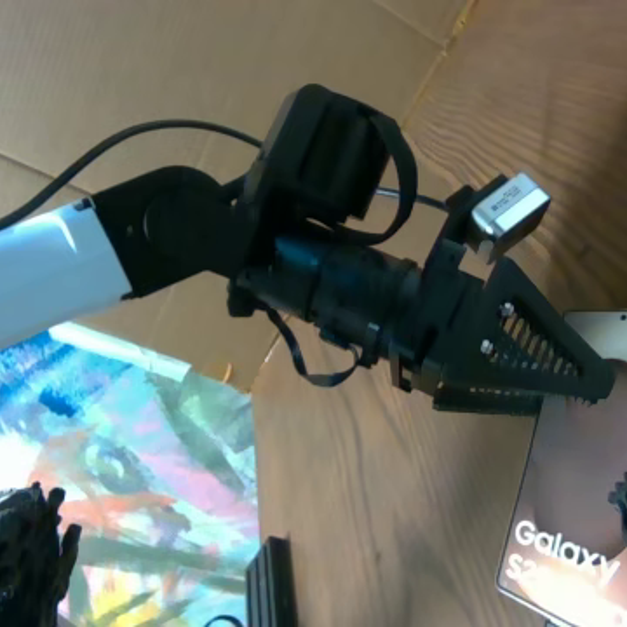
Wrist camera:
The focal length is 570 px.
depth to the phone at 565,572 (mm): 282
the phone at 565,572 alignment move from the gripper axis (mm; count right and down as positive): [121, 165]
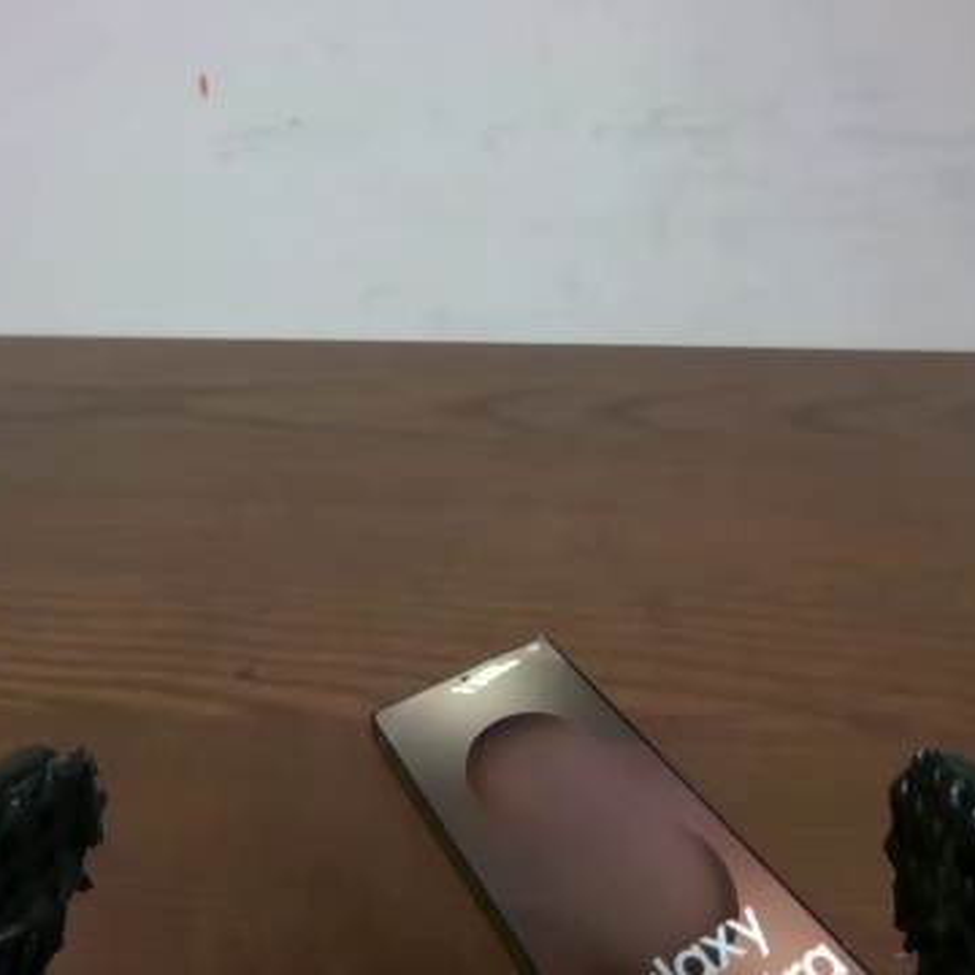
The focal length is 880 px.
depth to the phone at 624,889 (mm): 255
the phone at 624,889 alignment move from the gripper axis (mm; use signs: + is right and down): [38, 145]
